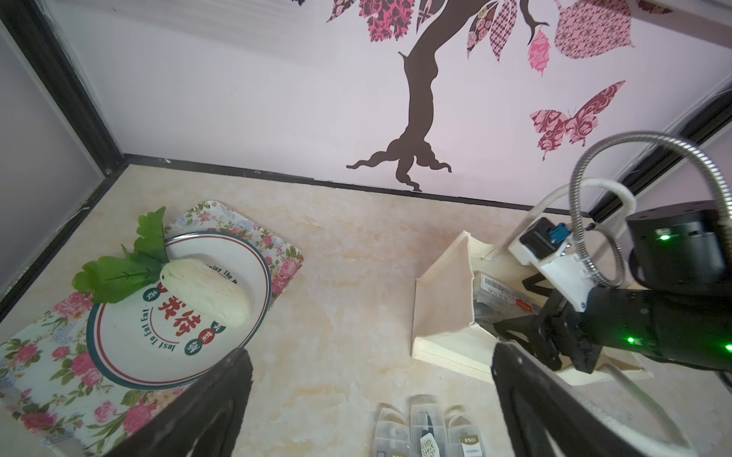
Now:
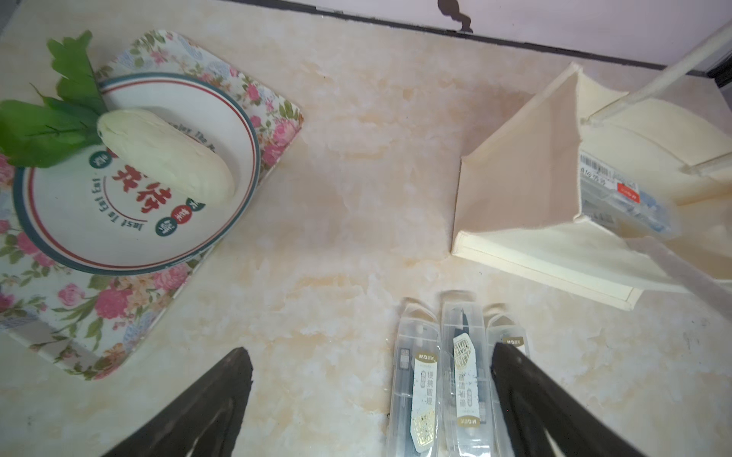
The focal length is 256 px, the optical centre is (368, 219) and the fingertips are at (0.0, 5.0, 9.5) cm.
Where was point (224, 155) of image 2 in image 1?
[244, 287]
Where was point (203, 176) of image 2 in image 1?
[232, 306]
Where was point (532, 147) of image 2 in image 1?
[454, 279]
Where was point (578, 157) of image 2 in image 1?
[473, 285]
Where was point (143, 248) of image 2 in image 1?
[173, 366]
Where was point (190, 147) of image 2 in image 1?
[225, 284]
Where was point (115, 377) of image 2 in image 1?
out of view
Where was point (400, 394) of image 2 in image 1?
out of view
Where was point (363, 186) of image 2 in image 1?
[345, 307]
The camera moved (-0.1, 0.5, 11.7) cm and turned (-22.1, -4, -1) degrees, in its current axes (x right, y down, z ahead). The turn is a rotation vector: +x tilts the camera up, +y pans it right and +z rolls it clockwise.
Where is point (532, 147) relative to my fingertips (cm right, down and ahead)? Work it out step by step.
In image 1: (454, 279)
Lens distortion: small
Without the rotation = (454, 279) rotated by (22.1, 4, 1) degrees = (473, 181)
Parallax in x = 473 - 532 = -59 px
Pixels from centre = 473 - 368 = 105 px
Depth = (focal length * move right - pixels from centre * move ahead) / parallax = (256 * (-0.1) - 105 * 11.7) / (-59) = (-25.6 - 1228.5) / (-59) = -1254.1 / (-59) = 21.3 cm
Right of the camera ~ 13.6 cm
Down from the camera ~ -5.7 cm
From the fingertips = (right, down, depth) - fingertips = (13.6, -5.7, 21.3) - (0.0, 5.0, 9.5) = (13.6, -10.7, 11.8) cm
Between the fingers? no
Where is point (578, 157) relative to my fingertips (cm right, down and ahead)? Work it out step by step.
In image 1: (473, 285)
Lens distortion: small
Without the rotation = (473, 285) rotated by (22.1, 4, 1) degrees = (491, 187)
Parallax in x = 491 - 578 = -87 px
Pixels from centre = 491 - 368 = 123 px
Depth = (focal length * move right - pixels from centre * move ahead) / parallax = (256 * (-0.1) - 123 * 11.7) / (-87) = (-25.6 - 1439.1) / (-87) = -1464.7 / (-87) = 16.8 cm
Right of the camera ~ 13.8 cm
Down from the camera ~ -3.9 cm
From the fingertips = (right, down, depth) - fingertips = (13.8, -3.9, 16.8) - (0.0, 5.0, 9.5) = (13.8, -8.9, 7.3) cm
Between the fingers? no
